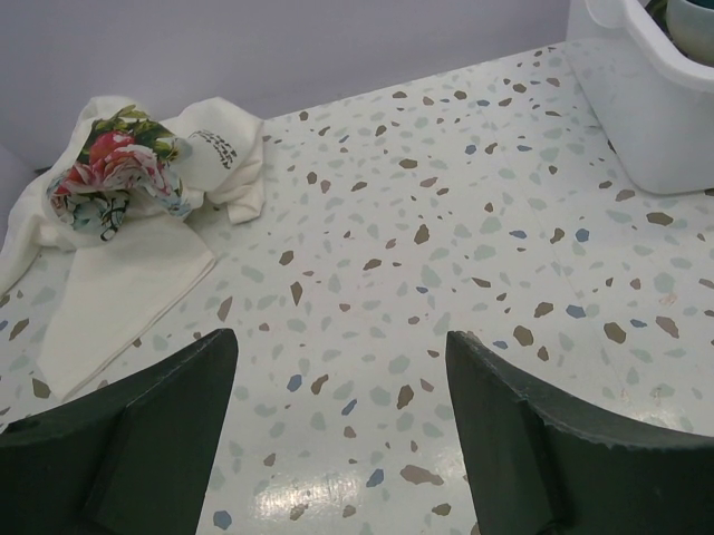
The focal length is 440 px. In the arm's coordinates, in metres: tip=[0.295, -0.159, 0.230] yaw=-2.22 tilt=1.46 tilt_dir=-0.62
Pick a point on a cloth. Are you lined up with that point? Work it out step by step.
Cloth: at (113, 201)
Spot straight below the gripper: (407, 469)
Gap right in the picture ≈ -0.280 m
Gap up in the picture ≈ 0.251 m
Picture right, in the arm's axes = (cos(yaw), sin(yaw)) = (cos(-2.22), sin(-2.22)) = (-0.605, -0.797)
Picture up, in the arm's axes = (-sin(yaw), cos(yaw)) = (0.797, -0.605)
Move = gap right · picture right + gap up · picture up = -0.280 · (-0.605, -0.797) + 0.251 · (0.797, -0.605) = (0.369, 0.071) m
Target = tip + move = (0.295, -0.159) + (0.369, 0.071) = (0.664, -0.088) m
Distance to move = √(0.369² + 0.071²) = 0.376 m
Lined up (within 0.02 m)? 0.376 ≥ 0.02, so no
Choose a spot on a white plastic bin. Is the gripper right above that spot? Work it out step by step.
White plastic bin: at (650, 97)
Spot straight below the gripper: (407, 469)
Gap right in the picture ≈ 0.223 m
Gap up in the picture ≈ 0.246 m
Picture right, in the arm's axes = (cos(yaw), sin(yaw)) = (cos(-2.22), sin(-2.22)) = (-0.605, -0.797)
Picture up, in the arm's axes = (-sin(yaw), cos(yaw)) = (0.797, -0.605)
Move = gap right · picture right + gap up · picture up = 0.223 · (-0.605, -0.797) + 0.246 · (0.797, -0.605) = (0.061, -0.327) m
Target = tip + move = (0.295, -0.159) + (0.061, -0.327) = (0.356, -0.486) m
Distance to move = √(0.061² + (-0.327)²) = 0.333 m
Lined up (within 0.02 m)? 0.333 ≥ 0.02, so no
